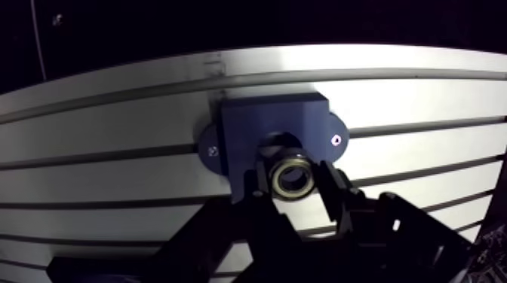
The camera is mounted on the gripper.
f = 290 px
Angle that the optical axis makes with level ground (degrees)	68 deg
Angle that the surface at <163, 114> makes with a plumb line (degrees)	90 deg
